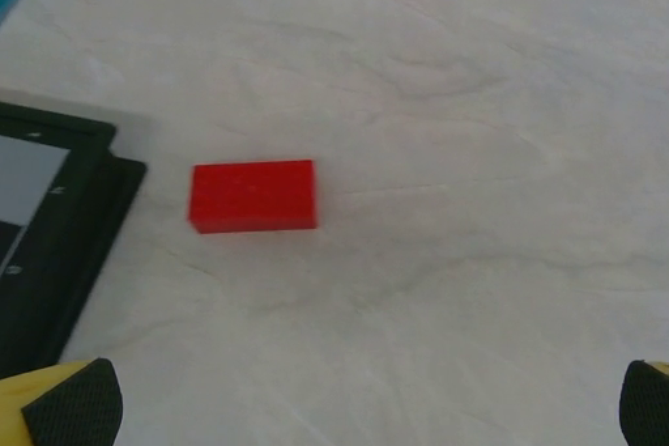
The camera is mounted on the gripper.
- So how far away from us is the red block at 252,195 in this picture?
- Approximately 0.259m.
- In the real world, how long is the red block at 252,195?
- That's around 0.064m.
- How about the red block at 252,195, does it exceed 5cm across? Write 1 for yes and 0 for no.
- 0
